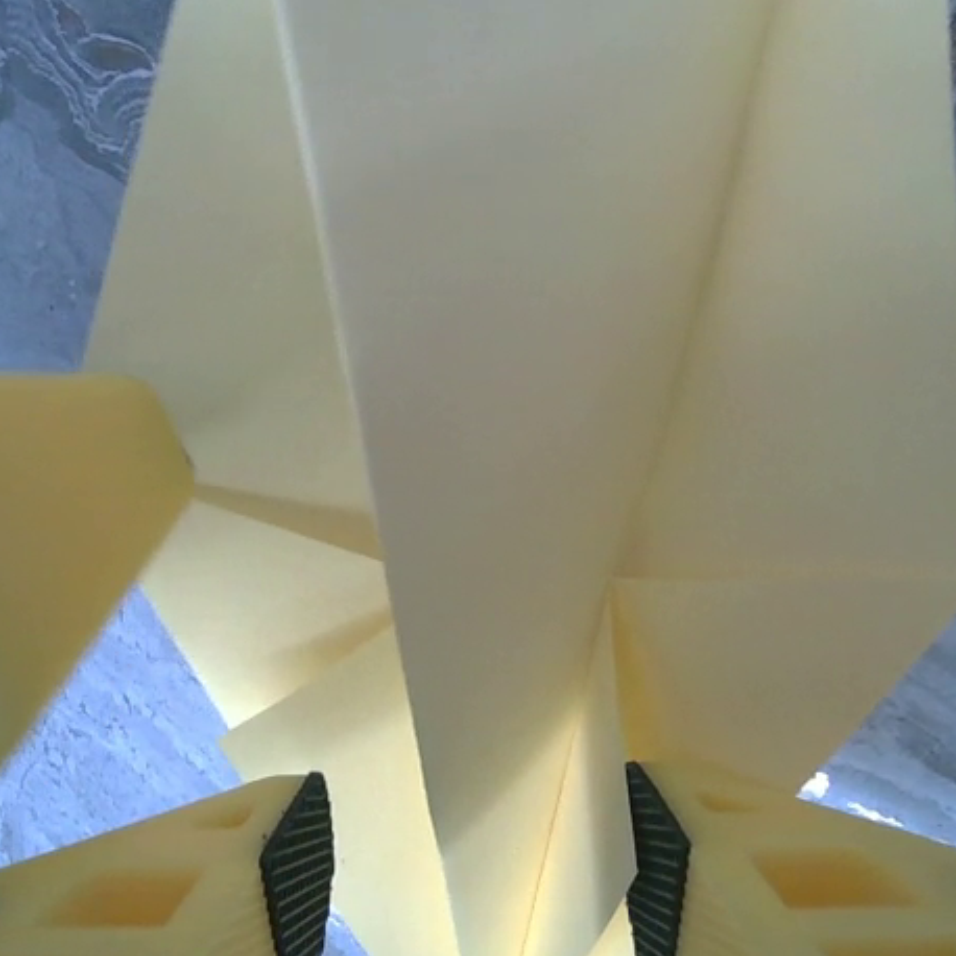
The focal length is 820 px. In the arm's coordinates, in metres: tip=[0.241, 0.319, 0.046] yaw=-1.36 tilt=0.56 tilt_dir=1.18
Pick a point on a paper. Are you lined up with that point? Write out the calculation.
Paper: pixel (583, 278)
Going straight down, the gripper lands at: (531, 747)
Gap right in the image ~ 0.008 m
Gap up in the image ~ 0.060 m
Image right, in the arm's axes = (cos(yaw), sin(yaw)) = (cos(-1.36), sin(-1.36)) = (0.209, -0.978)
Image up, in the arm's axes = (-sin(yaw), cos(yaw)) = (0.978, 0.209)
Move = gap right * image right + gap up * image up = 0.008 * (0.209, -0.978) + 0.060 * (0.978, 0.209) = (0.060, 0.005) m
Target = tip + move = (0.241, 0.319) + (0.060, 0.005) = (0.301, 0.324) m
Distance to move = sqrt(0.060**2 + 0.005**2) = 0.060 m
Lined up (within 0.02 m)? 0.060 >= 0.02, so no
